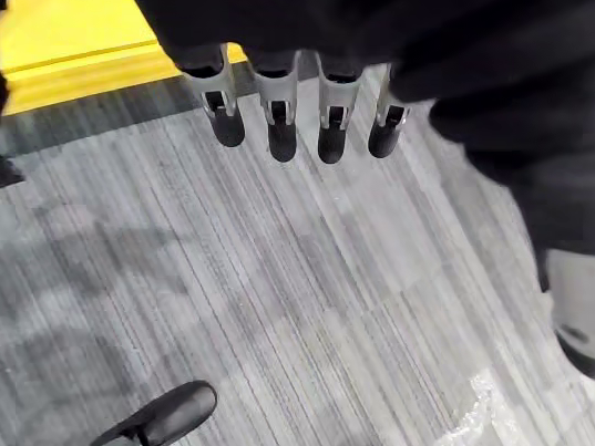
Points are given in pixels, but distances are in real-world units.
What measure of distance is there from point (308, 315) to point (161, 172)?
36.4 centimetres

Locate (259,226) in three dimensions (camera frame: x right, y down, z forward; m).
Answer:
(-0.069, 0.007, 0.643)

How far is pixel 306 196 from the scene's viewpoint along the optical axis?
686 mm

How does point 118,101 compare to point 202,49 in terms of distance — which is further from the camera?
point 118,101

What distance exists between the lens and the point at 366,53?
0.069 metres

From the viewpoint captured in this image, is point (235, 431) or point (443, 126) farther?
point (235, 431)

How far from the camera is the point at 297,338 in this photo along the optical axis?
61.1cm

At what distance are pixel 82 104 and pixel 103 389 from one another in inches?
18.15

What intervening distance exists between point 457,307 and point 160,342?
23.56 inches

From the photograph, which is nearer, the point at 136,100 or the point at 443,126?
the point at 443,126

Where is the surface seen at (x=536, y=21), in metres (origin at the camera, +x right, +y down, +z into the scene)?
(0.030, -0.025, 0.044)

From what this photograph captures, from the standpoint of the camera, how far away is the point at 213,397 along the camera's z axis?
0.468 meters

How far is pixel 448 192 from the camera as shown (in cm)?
81.0

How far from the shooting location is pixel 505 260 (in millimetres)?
821

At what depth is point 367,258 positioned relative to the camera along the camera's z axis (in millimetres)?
693

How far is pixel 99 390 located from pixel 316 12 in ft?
1.998

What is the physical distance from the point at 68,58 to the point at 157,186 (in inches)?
9.28

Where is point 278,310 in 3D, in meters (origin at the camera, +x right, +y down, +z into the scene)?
(-0.033, 0.158, 0.614)

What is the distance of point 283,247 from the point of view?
2.119 feet

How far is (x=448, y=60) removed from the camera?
0.181 feet

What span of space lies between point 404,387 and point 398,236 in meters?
0.302
